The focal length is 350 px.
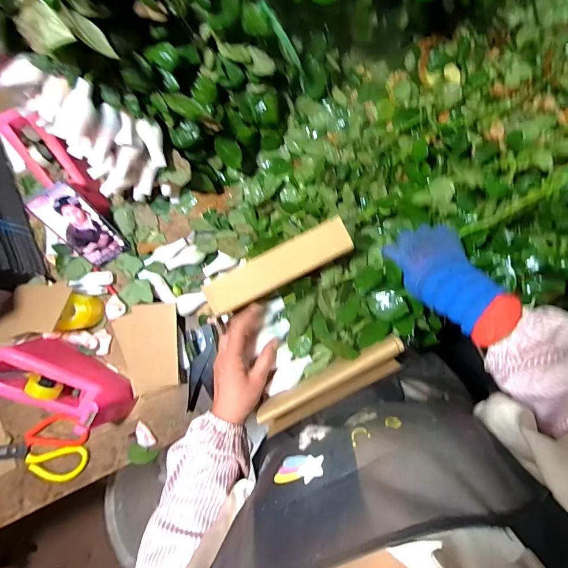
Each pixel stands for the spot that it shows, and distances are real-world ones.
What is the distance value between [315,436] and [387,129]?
0.550 meters

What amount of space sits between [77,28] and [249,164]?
321mm

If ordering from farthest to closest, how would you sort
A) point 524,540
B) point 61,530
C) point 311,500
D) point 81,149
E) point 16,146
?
point 61,530 → point 16,146 → point 81,149 → point 311,500 → point 524,540

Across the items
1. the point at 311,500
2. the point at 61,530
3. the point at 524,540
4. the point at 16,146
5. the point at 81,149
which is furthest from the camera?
the point at 61,530

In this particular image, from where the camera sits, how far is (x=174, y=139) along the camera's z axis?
1.765 feet

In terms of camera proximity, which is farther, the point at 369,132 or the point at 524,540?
the point at 369,132

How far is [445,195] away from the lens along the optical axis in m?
0.539

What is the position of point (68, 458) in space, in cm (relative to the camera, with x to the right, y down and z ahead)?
(-37.3, 29.9, 67.8)

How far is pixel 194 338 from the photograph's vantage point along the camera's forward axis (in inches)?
25.82

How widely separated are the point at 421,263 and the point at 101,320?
56.5cm

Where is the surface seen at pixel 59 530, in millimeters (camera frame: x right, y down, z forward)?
(-870, 947, 1545)

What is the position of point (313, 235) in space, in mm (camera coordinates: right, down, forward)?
(42, -69, 477)

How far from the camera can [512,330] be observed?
0.365 metres

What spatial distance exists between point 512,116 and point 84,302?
86.8cm

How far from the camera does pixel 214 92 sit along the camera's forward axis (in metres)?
0.531

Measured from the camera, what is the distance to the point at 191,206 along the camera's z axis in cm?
67.0

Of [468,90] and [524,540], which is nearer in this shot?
[524,540]

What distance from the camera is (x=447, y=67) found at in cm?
61.9

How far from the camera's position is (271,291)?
49.0 cm

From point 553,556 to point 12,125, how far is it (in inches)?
32.52

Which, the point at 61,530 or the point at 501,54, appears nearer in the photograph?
the point at 501,54

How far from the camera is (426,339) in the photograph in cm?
61.4

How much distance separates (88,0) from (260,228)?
0.372 m
